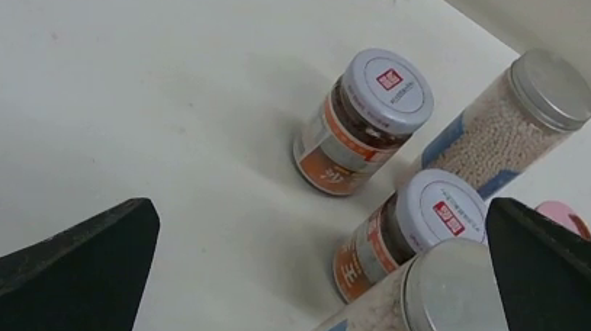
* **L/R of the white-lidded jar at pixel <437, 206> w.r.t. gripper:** Right
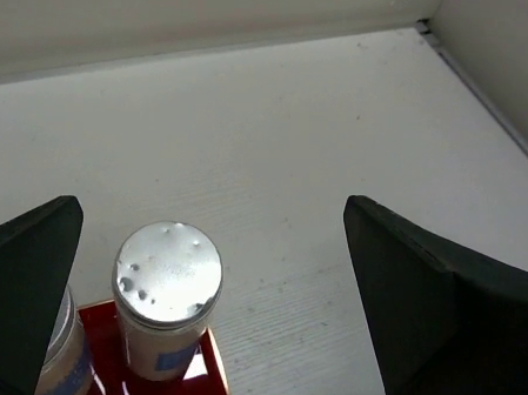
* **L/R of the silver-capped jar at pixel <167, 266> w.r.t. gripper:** Left
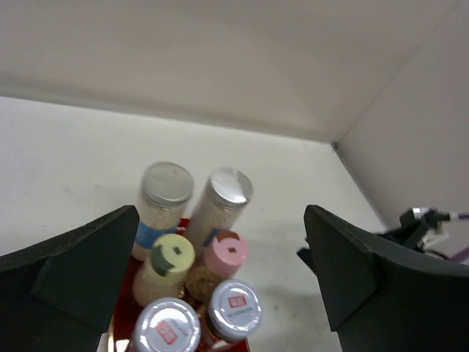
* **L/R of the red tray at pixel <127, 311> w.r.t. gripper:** Left
